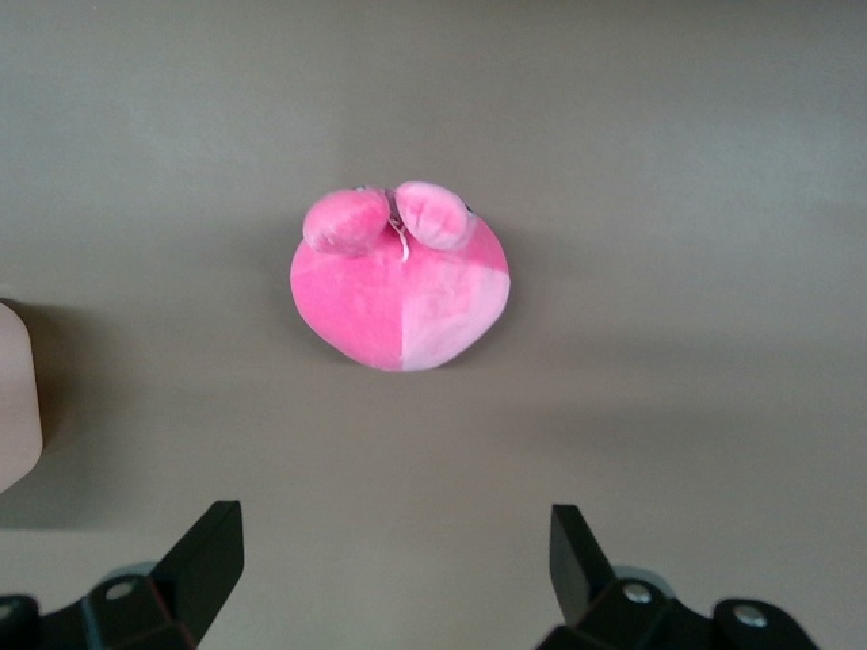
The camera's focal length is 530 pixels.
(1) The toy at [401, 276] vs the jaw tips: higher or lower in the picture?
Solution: In the picture, the toy at [401, 276] appears higher than the jaw tips.
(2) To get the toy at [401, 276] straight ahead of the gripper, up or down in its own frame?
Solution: It's up.
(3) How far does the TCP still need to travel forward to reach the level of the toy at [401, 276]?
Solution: The toy at [401, 276]: 21.6 centimetres.
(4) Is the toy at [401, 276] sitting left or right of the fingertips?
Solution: Hmm, left.
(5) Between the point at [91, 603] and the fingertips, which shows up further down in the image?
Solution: The point at [91, 603] is further down in the image.
